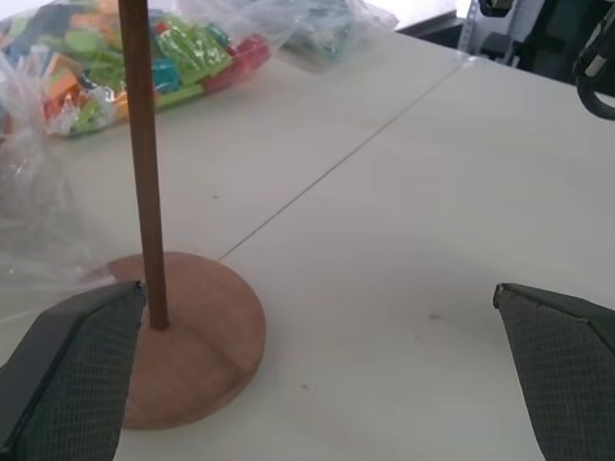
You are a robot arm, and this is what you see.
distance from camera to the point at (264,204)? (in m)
I'd estimate 0.444 metres.
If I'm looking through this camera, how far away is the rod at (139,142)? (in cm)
Somewhere near 24.0 centimetres.
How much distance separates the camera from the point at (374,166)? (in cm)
Its depth is about 51.6 centimetres.
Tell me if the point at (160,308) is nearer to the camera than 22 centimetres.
no
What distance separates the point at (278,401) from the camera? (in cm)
It's 29.1 centimetres away.
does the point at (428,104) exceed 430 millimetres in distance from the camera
yes
